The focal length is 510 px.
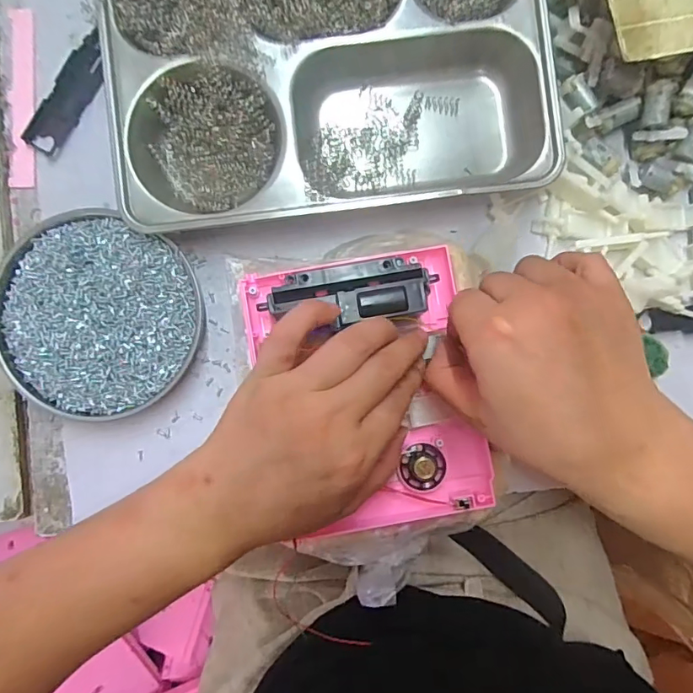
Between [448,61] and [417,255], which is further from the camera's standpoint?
[448,61]

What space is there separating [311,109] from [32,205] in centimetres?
20.4

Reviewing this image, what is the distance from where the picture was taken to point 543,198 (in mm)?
349

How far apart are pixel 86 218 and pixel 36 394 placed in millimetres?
119

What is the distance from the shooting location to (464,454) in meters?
0.315

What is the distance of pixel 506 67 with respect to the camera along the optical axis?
13.50 inches

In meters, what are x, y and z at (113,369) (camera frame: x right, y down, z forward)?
(-0.151, 0.015, 0.325)

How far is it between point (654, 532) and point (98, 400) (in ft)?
1.030

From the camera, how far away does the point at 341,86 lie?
341 millimetres

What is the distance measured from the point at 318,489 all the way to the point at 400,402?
0.210 ft

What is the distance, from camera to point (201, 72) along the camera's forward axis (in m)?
0.319

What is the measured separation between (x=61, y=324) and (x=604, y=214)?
0.364 meters

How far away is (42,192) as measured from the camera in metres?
0.348

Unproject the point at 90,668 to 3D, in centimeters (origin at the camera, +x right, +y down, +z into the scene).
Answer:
(-37.4, 47.0, 73.9)

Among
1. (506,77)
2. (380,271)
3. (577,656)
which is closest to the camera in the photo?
(380,271)

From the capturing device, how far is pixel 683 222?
34.7 centimetres

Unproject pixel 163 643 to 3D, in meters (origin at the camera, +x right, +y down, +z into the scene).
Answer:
(-0.292, 0.474, 0.807)

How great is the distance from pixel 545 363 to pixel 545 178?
15.9 cm

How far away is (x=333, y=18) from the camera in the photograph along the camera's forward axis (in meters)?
0.317

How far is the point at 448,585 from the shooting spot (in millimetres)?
403

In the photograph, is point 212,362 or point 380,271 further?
point 212,362

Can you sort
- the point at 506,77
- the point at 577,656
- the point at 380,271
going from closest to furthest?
the point at 380,271, the point at 506,77, the point at 577,656

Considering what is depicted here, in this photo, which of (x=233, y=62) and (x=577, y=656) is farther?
(x=577, y=656)
